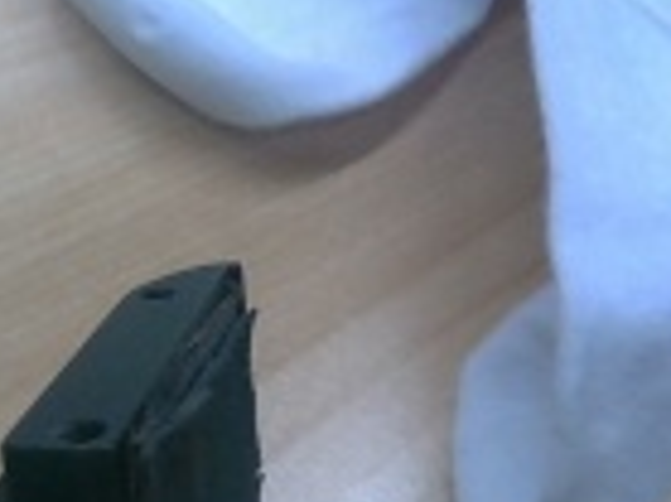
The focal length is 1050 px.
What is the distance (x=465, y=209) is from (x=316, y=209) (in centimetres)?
2.6

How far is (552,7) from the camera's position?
168 mm

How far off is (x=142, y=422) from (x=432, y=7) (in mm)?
145

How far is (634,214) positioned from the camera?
145 millimetres

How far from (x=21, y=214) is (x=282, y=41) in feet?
0.17

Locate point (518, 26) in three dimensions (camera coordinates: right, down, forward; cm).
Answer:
(3.8, -4.5, 21.5)

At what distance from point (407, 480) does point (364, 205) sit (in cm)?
5.2

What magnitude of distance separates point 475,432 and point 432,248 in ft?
0.13

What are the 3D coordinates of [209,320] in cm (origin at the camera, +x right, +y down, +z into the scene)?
(-1.1, 0.7, 9.9)

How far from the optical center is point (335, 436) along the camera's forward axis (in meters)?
0.16

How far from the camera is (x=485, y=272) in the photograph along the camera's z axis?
0.579 feet

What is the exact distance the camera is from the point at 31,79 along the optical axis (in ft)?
0.65

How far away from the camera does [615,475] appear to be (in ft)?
0.44

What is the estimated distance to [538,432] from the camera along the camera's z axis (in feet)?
0.45

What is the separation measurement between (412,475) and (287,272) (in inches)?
1.61

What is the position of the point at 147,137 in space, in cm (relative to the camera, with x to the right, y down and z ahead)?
(-3.2, -1.9, 19.0)

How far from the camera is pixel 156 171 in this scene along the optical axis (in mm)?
186

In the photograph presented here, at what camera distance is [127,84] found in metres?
0.20

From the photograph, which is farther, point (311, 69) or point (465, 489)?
point (311, 69)
